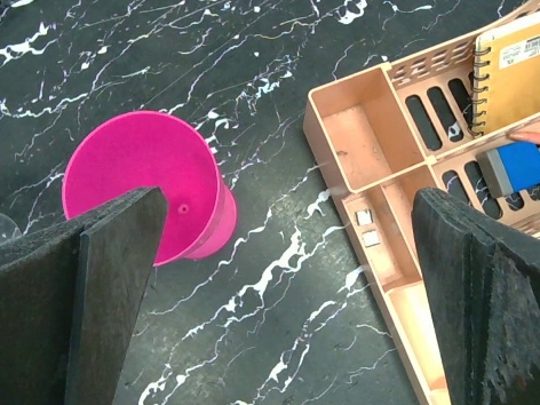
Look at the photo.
Q1. From the camera's own point of view, is the notebook toward its right or left?
a: right
b: left
A1. a

Q2. Turning the image 90 degrees clockwise, in which half would the notebook land, top or bottom?
a: top
b: bottom
A2. b

